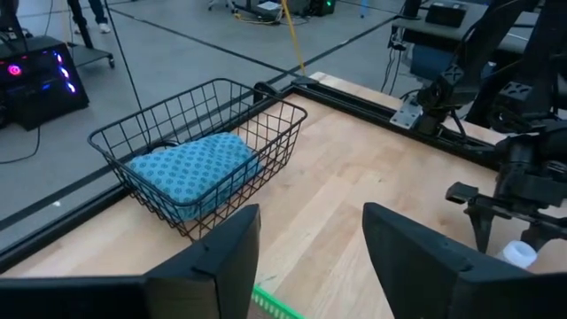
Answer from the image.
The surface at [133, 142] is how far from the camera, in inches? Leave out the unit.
76.3
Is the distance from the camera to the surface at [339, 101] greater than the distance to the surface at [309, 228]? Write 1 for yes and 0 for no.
1
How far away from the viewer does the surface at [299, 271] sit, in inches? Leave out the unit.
16.1
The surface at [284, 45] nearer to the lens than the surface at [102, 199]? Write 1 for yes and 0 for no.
0
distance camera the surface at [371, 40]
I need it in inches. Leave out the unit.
156.8
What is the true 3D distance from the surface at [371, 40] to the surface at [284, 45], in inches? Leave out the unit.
51.5
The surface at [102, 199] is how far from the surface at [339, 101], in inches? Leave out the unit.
23.1
